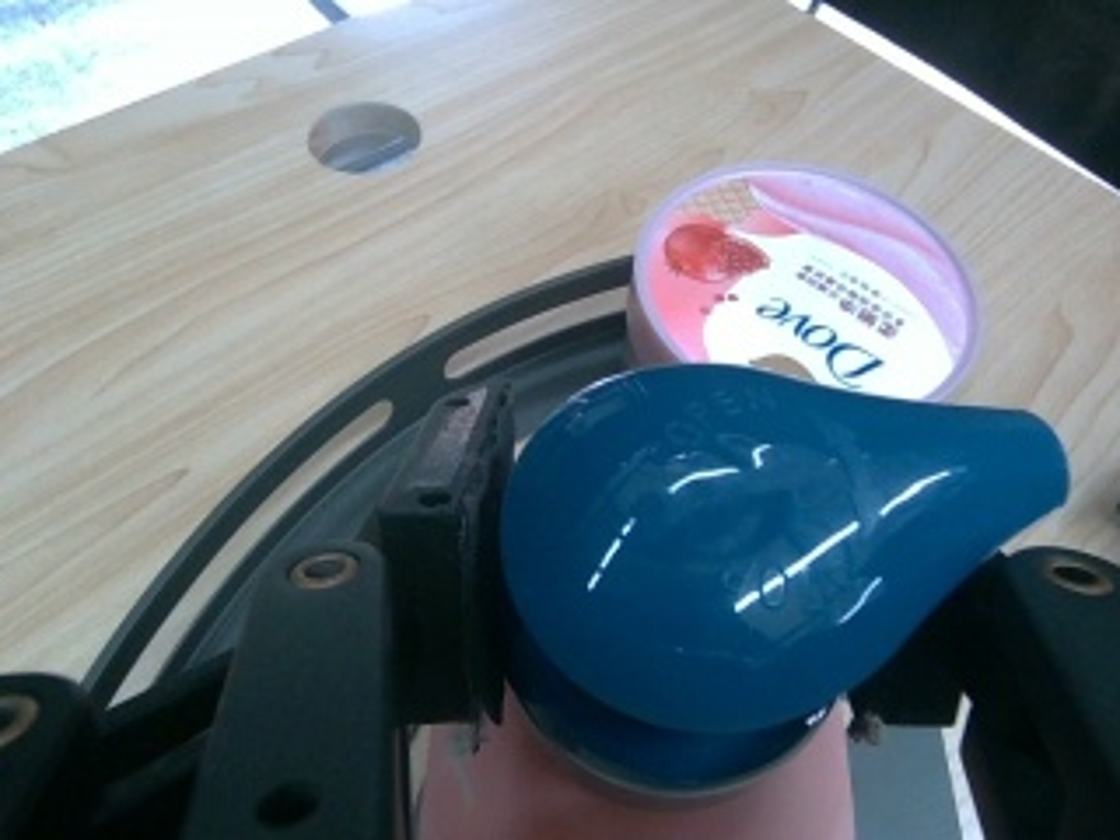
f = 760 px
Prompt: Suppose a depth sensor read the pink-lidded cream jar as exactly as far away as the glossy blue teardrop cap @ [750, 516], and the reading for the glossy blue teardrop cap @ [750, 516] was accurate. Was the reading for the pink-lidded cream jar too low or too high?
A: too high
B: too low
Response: B

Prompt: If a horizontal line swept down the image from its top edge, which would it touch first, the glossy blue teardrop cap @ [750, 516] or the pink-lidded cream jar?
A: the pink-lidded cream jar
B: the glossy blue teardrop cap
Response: A

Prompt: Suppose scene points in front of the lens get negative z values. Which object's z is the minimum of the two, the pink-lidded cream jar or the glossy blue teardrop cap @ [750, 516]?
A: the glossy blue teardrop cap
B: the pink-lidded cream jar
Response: B

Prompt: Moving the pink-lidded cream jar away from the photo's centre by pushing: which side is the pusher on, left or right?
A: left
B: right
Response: A

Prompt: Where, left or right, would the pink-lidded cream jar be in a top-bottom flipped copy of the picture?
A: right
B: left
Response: A

